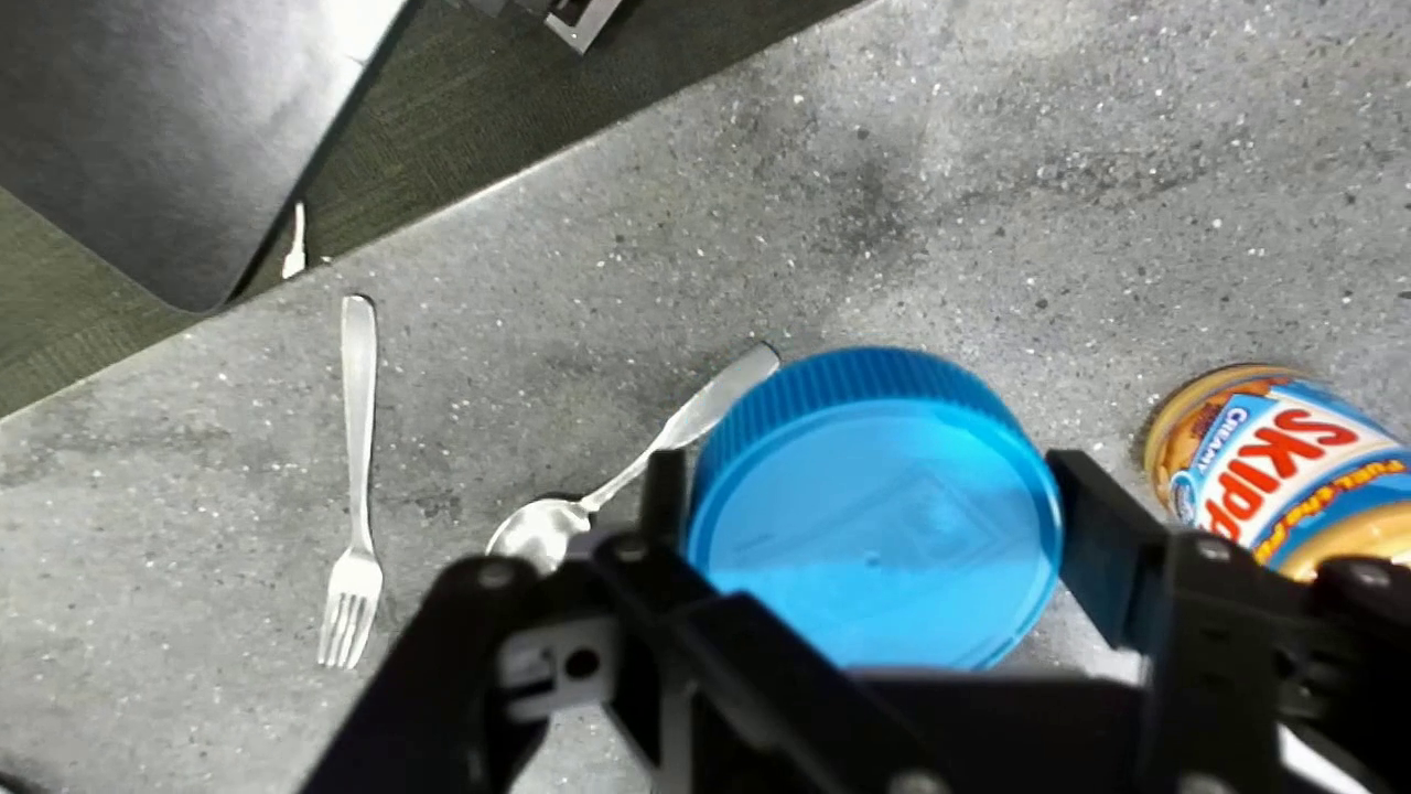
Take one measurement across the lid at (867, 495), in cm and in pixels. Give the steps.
Real size ≈ 6.9 cm
Endpoints: (729, 409), (1044, 606)
Size in the image = √((1044 - 729)² + (606 - 409)²) = 372 px
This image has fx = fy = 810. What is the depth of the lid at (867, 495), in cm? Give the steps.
Depth = focal length × real size / size in the image = 810 × 6.9 / 372 = 15.0 cm
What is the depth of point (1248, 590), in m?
0.11
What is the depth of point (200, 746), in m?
0.47
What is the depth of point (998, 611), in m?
0.15
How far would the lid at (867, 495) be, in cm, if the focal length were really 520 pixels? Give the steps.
Depth = focal length × real size / size in the image = 520 × 6.9 / 372 = 9.6 cm
